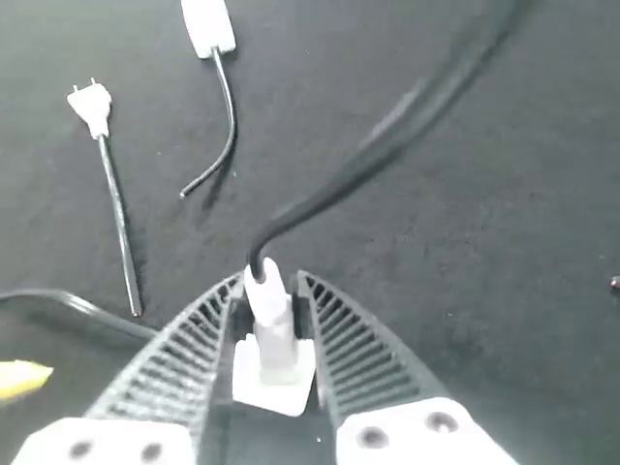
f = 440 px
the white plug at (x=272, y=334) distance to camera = 12 cm
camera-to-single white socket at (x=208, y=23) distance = 29 cm
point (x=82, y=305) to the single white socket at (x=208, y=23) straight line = 20 cm
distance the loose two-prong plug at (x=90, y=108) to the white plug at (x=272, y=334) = 23 cm
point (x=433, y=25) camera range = 29 cm
